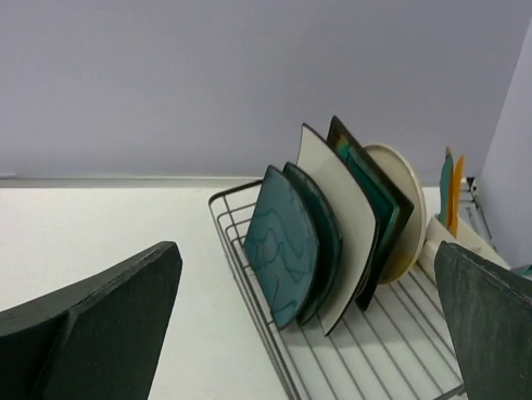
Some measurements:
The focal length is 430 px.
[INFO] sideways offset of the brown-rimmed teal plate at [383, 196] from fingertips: right: 88 millimetres
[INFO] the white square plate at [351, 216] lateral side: right
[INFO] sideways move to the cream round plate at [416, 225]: right: 136 millimetres
